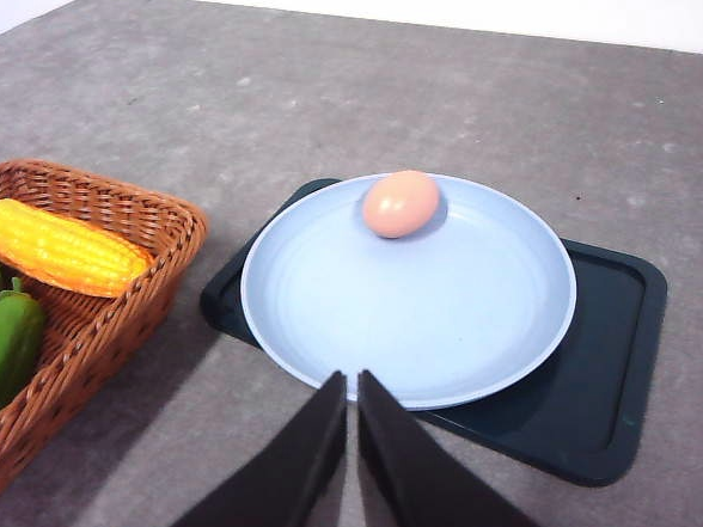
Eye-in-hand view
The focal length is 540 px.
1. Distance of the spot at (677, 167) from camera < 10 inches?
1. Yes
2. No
2.
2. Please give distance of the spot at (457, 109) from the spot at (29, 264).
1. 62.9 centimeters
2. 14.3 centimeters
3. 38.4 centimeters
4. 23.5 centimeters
3.
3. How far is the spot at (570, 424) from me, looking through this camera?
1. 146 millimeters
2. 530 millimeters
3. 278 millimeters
3.
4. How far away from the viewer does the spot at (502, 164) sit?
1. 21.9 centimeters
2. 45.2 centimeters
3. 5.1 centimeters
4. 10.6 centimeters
2.
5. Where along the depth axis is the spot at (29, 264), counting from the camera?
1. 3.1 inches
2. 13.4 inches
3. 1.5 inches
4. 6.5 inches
2.
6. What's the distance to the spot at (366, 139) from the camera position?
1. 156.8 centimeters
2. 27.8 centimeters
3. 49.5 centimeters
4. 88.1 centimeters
3.
